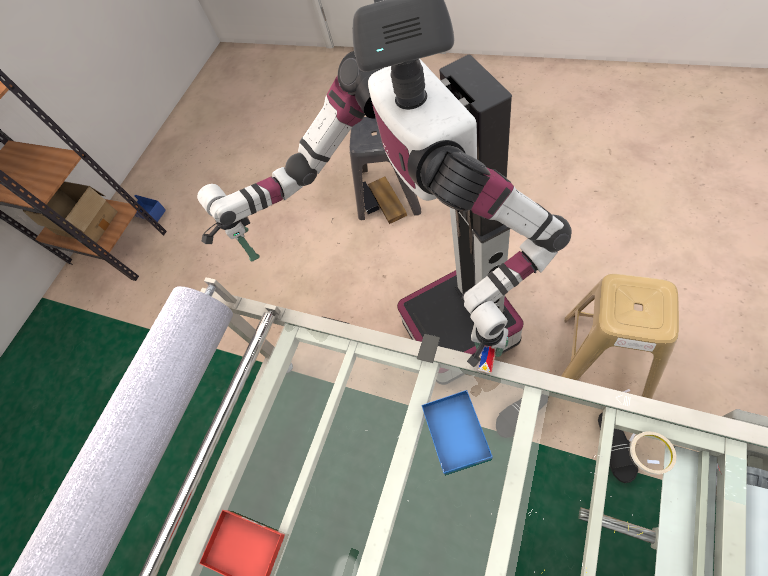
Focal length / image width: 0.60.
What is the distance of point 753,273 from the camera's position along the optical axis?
2074mm

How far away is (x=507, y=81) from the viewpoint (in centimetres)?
291.7

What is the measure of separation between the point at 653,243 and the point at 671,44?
50.37 inches

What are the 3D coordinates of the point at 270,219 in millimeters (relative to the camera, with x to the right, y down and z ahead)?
(-666, -402, 2749)

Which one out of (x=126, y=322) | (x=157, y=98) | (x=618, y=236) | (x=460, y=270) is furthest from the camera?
(x=157, y=98)

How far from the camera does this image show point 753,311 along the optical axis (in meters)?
1.998

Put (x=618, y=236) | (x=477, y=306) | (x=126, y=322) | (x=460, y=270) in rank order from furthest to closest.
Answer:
(x=126, y=322)
(x=618, y=236)
(x=460, y=270)
(x=477, y=306)

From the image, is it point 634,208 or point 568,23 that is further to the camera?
point 568,23

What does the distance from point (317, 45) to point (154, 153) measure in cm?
140.5

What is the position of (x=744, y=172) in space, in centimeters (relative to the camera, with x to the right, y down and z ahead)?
(178.2, -57.1, 231.6)

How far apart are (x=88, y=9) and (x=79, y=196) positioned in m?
1.105

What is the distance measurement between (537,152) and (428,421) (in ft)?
6.231

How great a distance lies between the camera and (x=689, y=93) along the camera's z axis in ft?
8.558

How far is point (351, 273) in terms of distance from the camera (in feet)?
8.096

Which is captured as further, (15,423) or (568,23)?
(568,23)

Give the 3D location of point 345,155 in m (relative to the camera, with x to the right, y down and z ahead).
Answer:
(-0.237, -0.815, 2.879)

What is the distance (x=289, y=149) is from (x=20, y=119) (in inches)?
56.02

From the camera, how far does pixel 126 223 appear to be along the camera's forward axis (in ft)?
8.482

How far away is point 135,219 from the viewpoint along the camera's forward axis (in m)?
2.959

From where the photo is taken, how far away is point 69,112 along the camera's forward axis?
272.7 centimetres

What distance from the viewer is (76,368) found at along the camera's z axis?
2.511 m

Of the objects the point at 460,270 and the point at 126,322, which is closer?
the point at 460,270

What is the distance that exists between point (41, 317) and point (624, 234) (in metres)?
3.223
